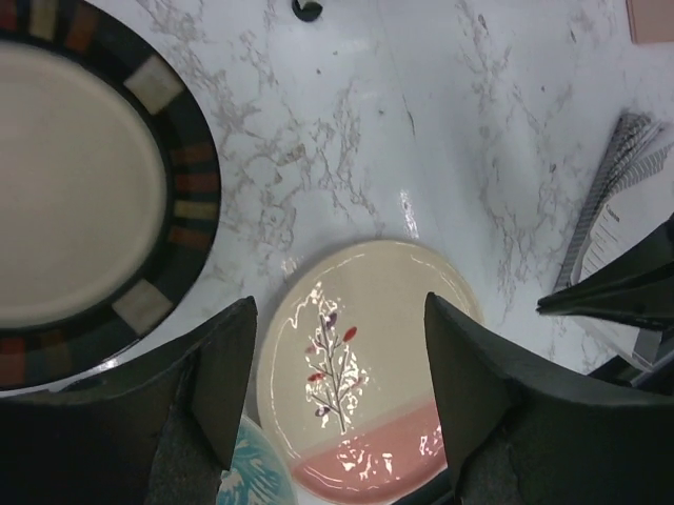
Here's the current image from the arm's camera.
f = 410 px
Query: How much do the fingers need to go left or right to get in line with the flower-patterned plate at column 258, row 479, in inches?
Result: 2.2 to the left
